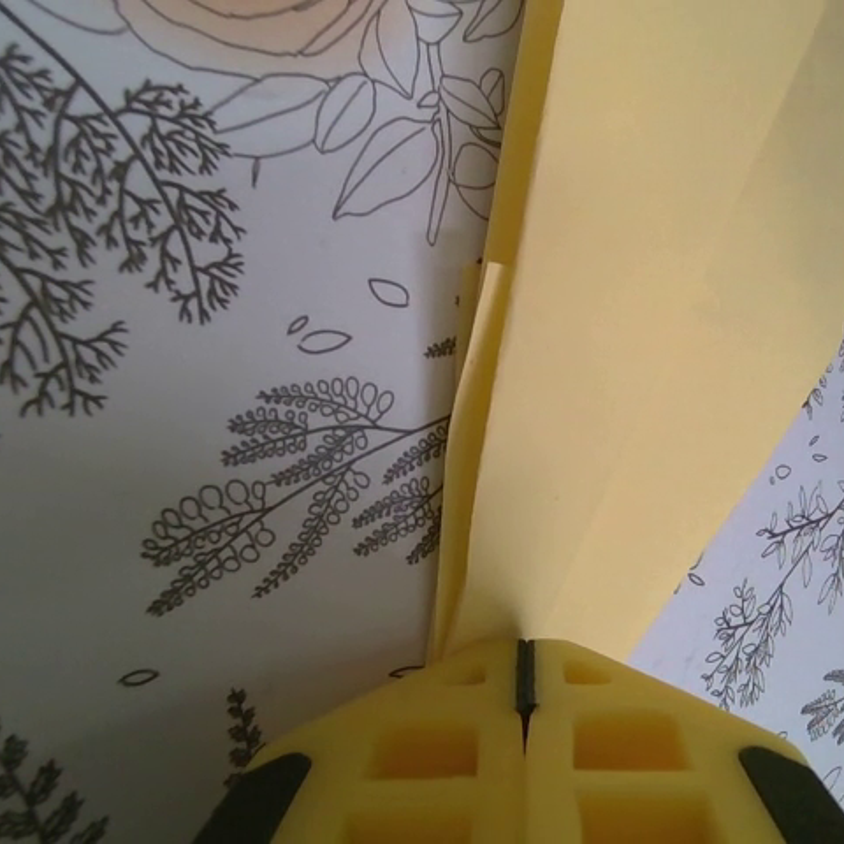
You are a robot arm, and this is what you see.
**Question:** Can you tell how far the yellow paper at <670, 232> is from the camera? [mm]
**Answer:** It's about 111 mm away.

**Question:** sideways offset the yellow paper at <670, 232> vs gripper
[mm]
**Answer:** Close to 24 mm to the right.

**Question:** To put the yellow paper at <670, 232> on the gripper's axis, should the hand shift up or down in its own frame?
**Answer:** Shift up.

